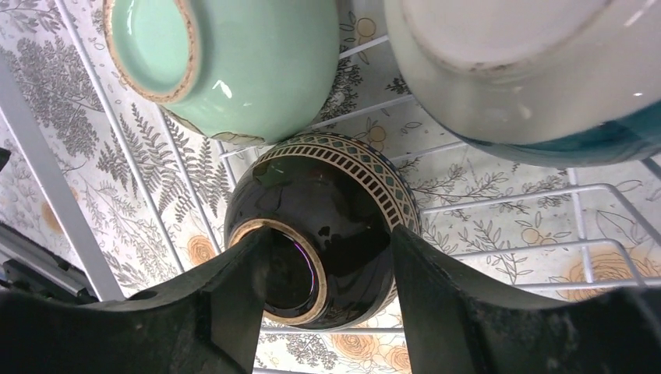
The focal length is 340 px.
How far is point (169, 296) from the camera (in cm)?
7.2
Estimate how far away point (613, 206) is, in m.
0.170
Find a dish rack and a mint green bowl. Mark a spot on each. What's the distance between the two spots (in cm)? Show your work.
Dish rack: at (54, 195), depth ≈ 15.1 cm
Mint green bowl: at (230, 60), depth ≈ 13.6 cm
Gap in the image plane ≈ 10.1 cm
Depth gap = 15.1 - 13.6 = 1.5 cm
Straight-line distance = √(gap in the image plane² + depth gap²) = √(10.1² + 1.5²) = 10.2 cm
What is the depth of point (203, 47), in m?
0.131
